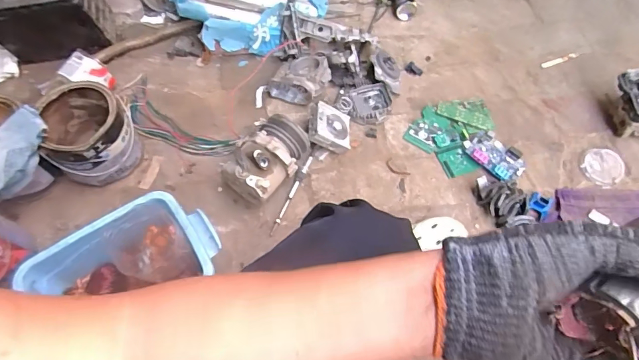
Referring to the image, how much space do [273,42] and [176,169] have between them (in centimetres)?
38.9

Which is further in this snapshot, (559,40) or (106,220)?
(559,40)

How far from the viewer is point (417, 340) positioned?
223mm

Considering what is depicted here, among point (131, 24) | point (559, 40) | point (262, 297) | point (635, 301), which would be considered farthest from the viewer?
point (131, 24)

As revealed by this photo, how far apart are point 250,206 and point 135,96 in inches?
16.49

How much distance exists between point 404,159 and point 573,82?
0.45 metres

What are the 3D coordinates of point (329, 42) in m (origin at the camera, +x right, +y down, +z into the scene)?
(0.024, -0.322, 0.964)

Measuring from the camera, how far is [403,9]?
105.2 cm

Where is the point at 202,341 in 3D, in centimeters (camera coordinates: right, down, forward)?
(-6.9, 9.6, 24.5)

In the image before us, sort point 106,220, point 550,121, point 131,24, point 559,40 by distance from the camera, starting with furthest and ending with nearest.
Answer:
point 131,24
point 559,40
point 550,121
point 106,220

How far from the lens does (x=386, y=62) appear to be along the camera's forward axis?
938mm

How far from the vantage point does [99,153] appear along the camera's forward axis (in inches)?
31.19

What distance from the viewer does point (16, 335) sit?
0.689 ft

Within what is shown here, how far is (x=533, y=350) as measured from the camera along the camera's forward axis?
217 millimetres

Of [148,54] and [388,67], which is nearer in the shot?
[388,67]

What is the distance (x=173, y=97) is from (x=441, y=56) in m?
0.66

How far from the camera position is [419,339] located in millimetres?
223

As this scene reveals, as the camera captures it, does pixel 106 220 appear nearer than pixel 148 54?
Yes

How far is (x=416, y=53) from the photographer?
1.02m

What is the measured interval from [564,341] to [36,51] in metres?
1.25

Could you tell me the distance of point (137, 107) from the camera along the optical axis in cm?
97.7

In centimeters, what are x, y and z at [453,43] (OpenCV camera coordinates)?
(33.1, -33.7, 102.0)

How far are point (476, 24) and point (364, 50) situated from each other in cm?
30.1
